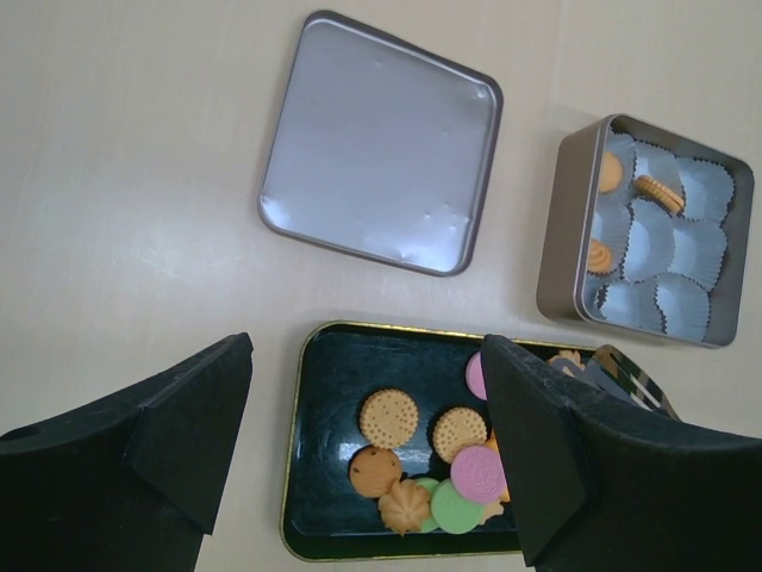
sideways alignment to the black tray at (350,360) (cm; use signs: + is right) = -2.1
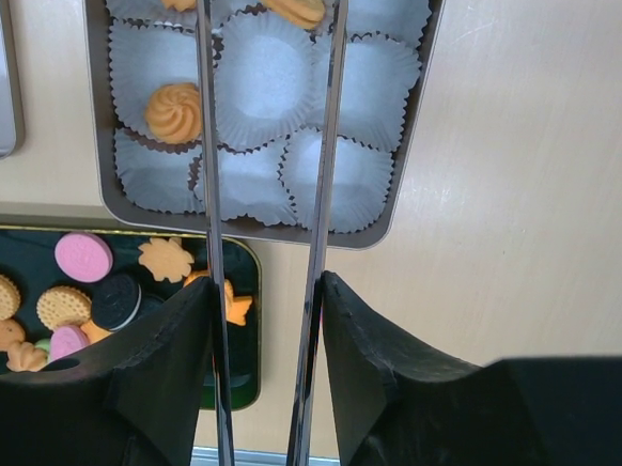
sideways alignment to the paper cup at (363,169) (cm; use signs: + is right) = 6.0
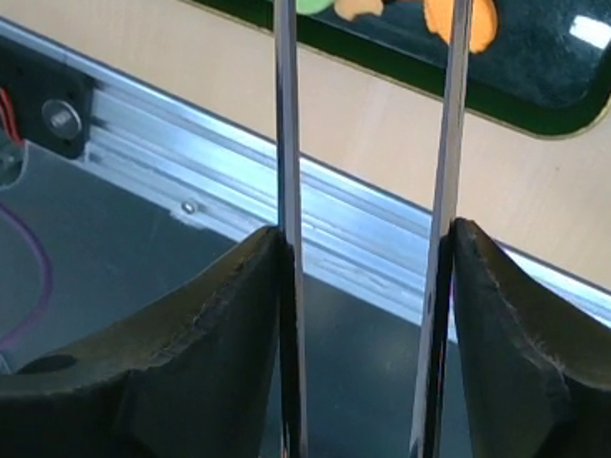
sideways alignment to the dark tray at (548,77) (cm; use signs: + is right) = 9.0
